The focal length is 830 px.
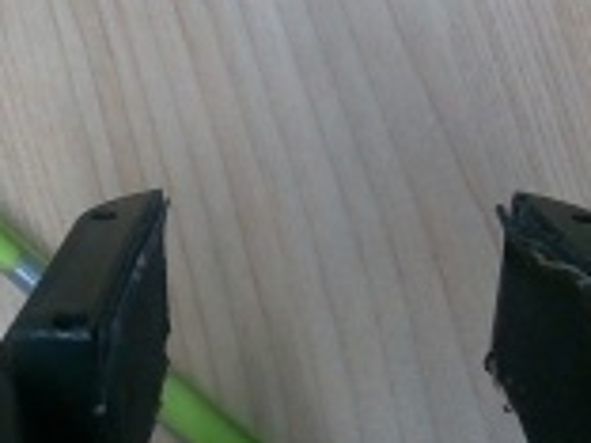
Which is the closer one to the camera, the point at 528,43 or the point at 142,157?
the point at 142,157

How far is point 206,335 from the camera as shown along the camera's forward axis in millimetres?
161

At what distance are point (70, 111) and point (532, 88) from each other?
0.098m

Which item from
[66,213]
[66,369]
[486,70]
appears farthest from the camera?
[486,70]

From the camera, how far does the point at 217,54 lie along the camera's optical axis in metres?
0.167

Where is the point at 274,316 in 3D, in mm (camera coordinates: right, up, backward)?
(-4, -19, -164)

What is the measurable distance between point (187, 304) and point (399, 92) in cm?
6.2

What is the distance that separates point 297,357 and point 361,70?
61mm

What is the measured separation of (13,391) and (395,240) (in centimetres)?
11.1

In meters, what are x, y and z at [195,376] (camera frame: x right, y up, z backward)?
(-0.020, -0.030, -0.159)

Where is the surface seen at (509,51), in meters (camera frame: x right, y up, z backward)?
(0.046, 0.037, -0.181)

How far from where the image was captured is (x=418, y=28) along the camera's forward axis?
177mm

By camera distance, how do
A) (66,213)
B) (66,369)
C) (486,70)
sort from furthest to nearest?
1. (486,70)
2. (66,213)
3. (66,369)

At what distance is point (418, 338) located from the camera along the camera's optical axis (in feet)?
0.557

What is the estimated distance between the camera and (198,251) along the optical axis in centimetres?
16.2

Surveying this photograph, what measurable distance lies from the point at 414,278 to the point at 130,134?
65 millimetres

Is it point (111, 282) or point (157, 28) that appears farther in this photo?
point (157, 28)

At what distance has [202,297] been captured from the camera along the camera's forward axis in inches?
6.34

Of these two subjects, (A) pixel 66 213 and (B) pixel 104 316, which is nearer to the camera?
(B) pixel 104 316

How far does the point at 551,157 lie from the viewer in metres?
0.180

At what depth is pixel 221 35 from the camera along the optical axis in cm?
16.7

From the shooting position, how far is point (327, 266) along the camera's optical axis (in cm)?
16.7

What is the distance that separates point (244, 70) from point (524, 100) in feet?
0.201
